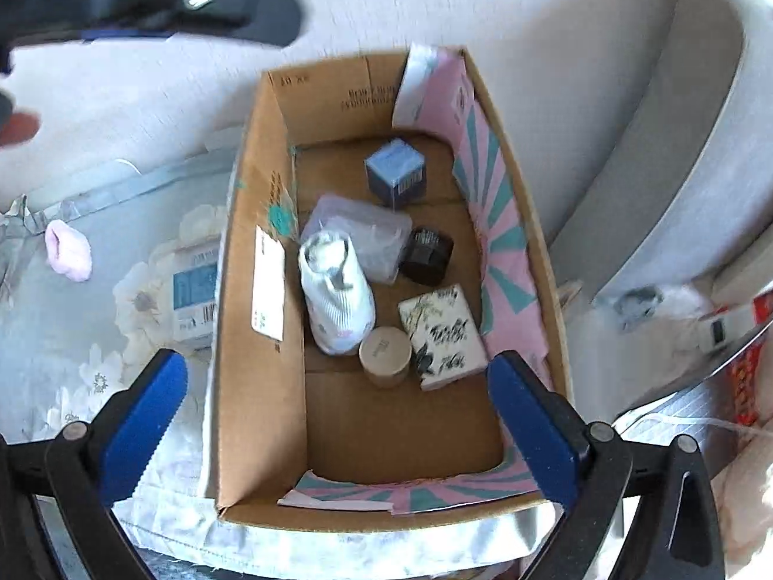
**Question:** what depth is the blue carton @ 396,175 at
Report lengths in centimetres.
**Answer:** 26.9

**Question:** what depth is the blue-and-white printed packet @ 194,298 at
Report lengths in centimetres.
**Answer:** 26.8

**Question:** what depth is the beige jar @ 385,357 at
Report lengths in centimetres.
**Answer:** 21.3

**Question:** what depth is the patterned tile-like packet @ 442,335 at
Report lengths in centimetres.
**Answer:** 22.0

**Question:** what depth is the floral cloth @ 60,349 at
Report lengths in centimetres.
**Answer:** 30.1

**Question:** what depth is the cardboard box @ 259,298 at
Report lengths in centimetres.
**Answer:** 20.3

